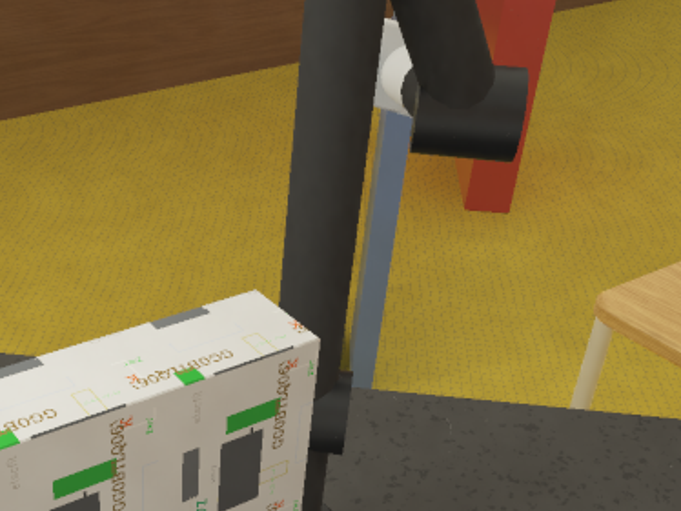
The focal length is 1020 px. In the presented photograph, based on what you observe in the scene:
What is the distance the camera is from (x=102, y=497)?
45.1cm

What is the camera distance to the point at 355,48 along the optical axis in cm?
55.9

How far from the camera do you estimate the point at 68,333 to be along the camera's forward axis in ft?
6.883

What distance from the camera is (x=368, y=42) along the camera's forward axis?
22.12 inches

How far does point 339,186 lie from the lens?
0.594 meters

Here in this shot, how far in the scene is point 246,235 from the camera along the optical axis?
256.5cm

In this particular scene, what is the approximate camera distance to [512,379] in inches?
83.46

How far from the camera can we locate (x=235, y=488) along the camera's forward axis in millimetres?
509
